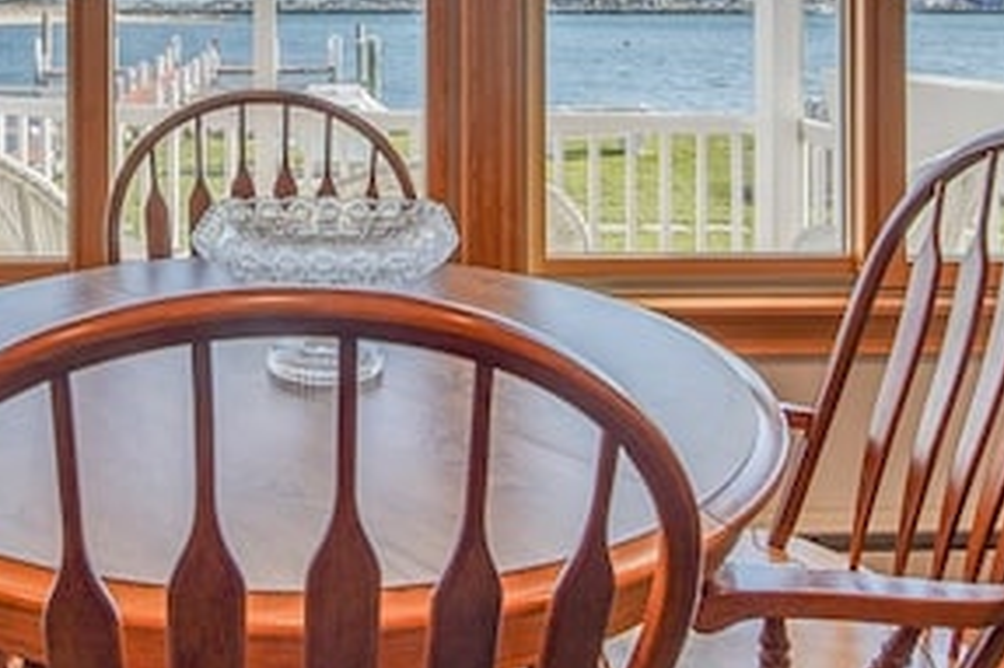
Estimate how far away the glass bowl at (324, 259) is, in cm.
166.8
